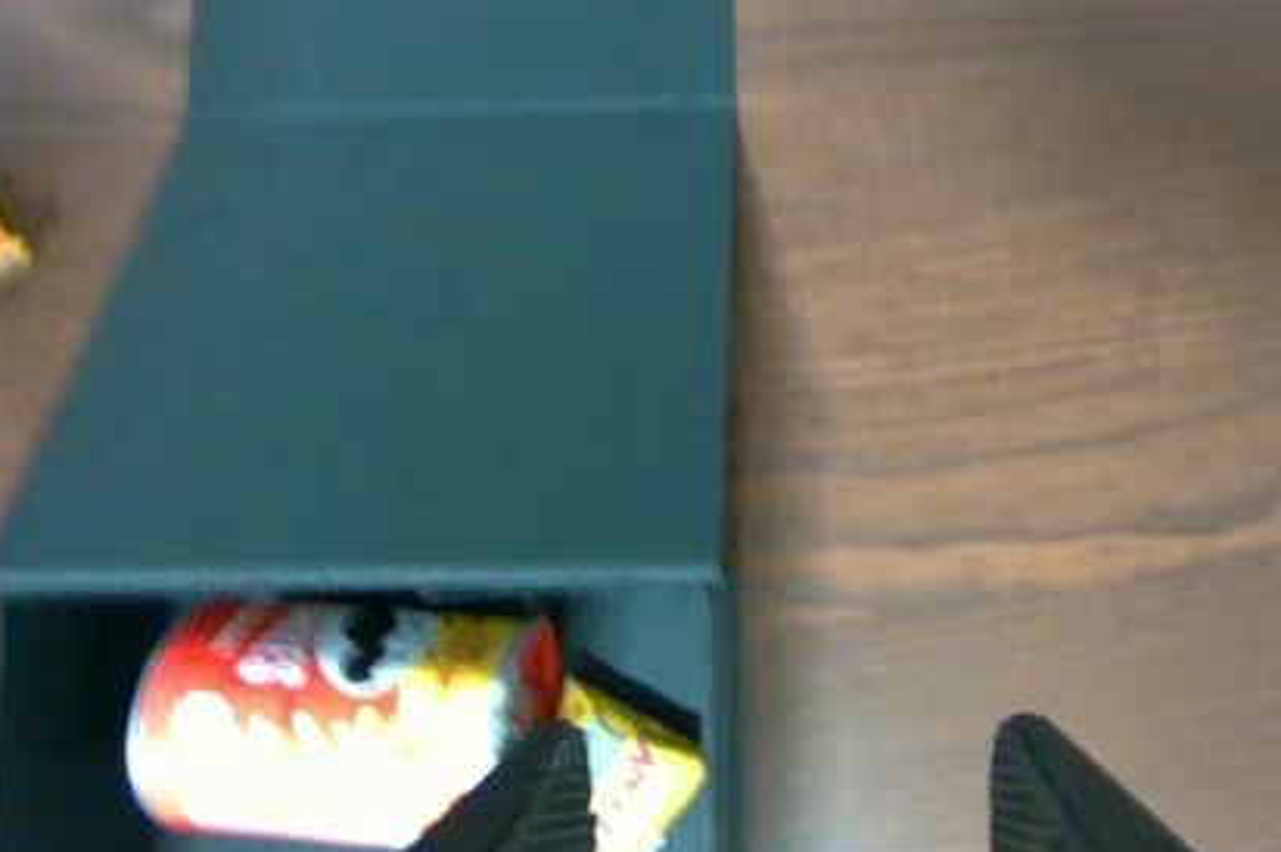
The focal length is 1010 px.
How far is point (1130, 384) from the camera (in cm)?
34.9
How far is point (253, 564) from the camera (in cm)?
26.7
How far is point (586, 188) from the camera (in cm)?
34.2
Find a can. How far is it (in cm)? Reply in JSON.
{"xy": [328, 713], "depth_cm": 27.3}
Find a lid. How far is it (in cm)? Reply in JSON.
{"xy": [396, 399], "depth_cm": 29.5}
